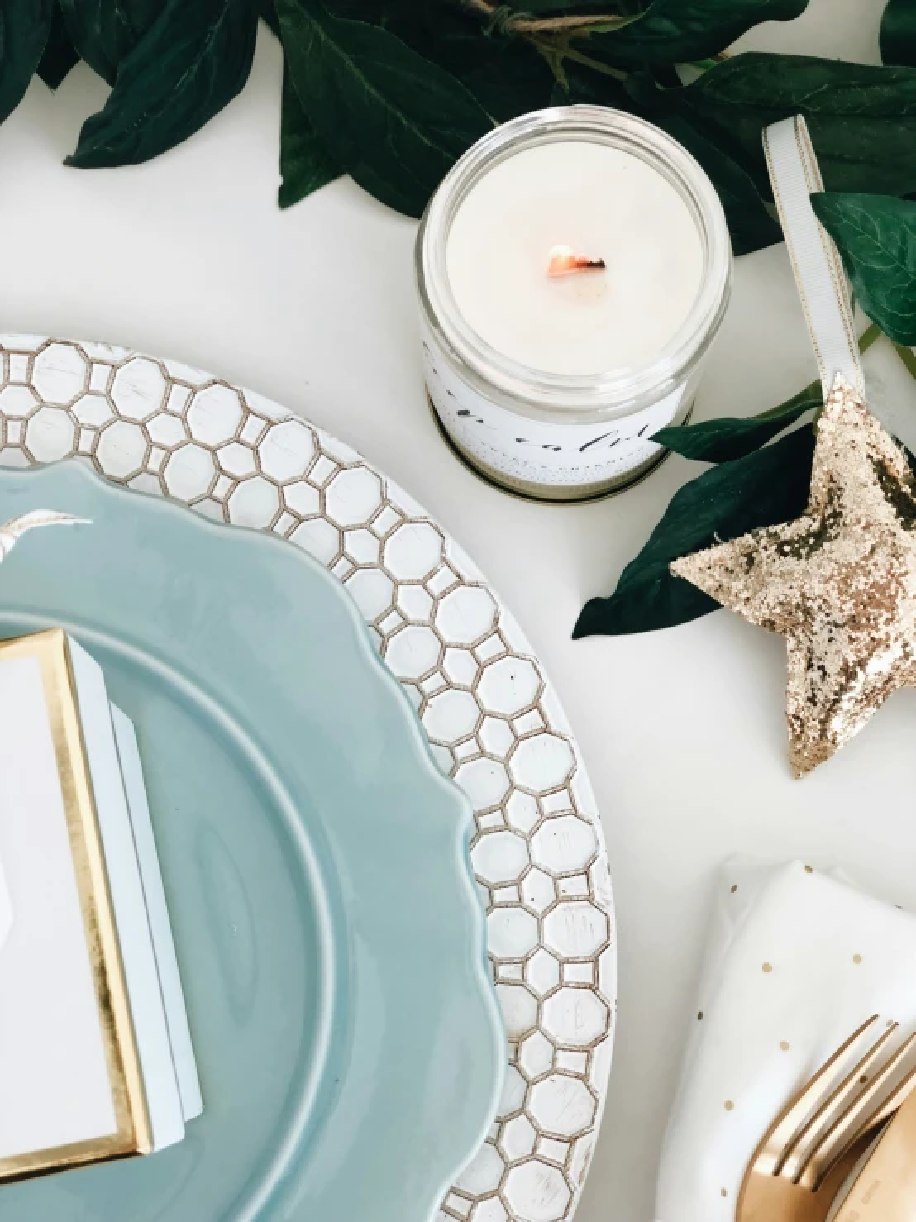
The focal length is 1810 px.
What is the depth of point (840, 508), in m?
0.450
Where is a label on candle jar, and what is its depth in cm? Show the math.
Position in the image: (546, 439)
Opposite edges: (437, 412), (652, 458)
Span in the image = √((652 - 437)² + (458 - 412)²) = 220 px
Physical span ≈ 5.4 cm
Depth = focal length × physical span / span in the image = 1810 × 5.4 / 220 = 44.4 cm
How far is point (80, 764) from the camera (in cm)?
40.4
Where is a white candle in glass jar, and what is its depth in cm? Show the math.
Position in the image: (576, 328)
Opposite edges: (536, 496), (599, 109)
Span in the image = √((599 - 536)² + (496 - 109)²) = 392 px
Physical span ≈ 9.4 cm
Depth = focal length × physical span / span in the image = 1810 × 9.4 / 392 = 43.4 cm
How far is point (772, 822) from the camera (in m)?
0.481
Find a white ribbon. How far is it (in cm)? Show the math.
Position in the image: (814, 253)
Opposite edges: (781, 124), (860, 396)
Span in the image = √((860 - 781)² + (396 - 124)²) = 283 px
Physical span ≈ 7.0 cm
Depth = focal length × physical span / span in the image = 1810 × 7.0 / 283 = 44.8 cm
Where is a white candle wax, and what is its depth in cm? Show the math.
Position in the image: (592, 229)
Opposite edges: (450, 238), (701, 278)
Span in the image = √((701 - 450)² + (278 - 238)²) = 254 px
Physical span ≈ 6.1 cm
Depth = focal length × physical span / span in the image = 1810 × 6.1 / 254 = 43.5 cm
